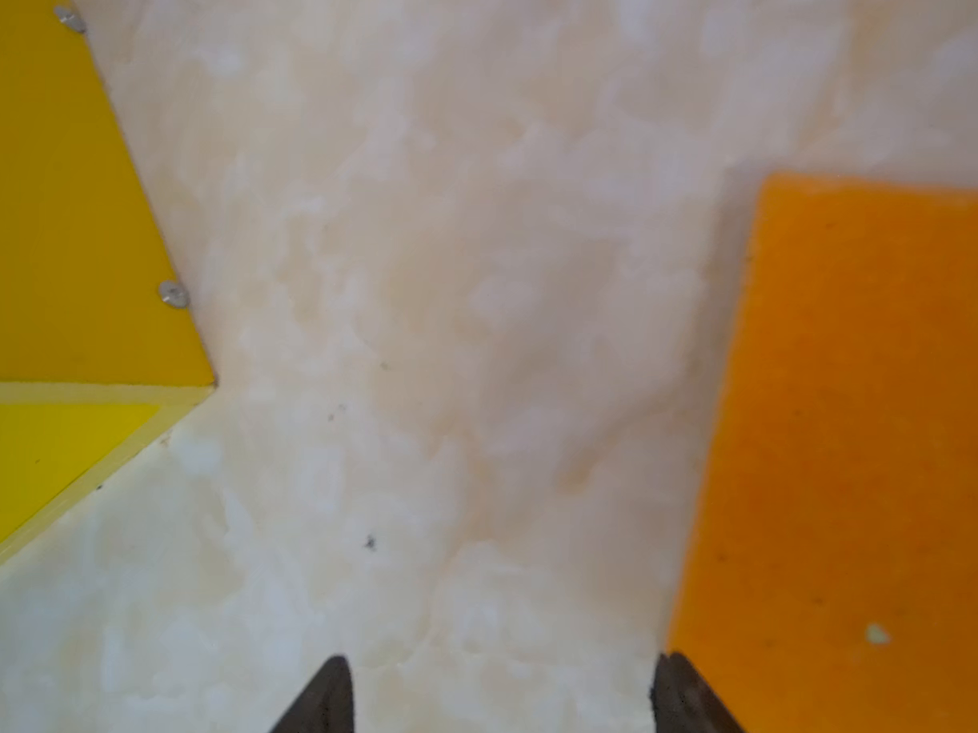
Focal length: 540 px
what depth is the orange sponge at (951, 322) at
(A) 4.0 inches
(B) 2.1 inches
(A)
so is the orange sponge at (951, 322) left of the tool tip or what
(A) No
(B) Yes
(A)
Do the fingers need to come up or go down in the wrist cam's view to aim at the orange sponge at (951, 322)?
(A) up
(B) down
(A)
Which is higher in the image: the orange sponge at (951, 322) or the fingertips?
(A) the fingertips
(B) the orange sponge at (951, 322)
(B)
